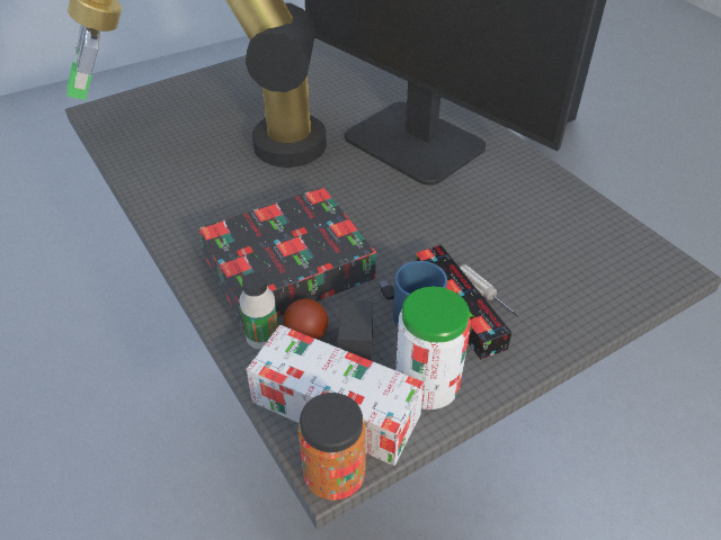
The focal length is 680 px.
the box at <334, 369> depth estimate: 80cm
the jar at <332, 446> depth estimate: 68cm
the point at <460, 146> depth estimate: 122cm
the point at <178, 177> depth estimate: 118cm
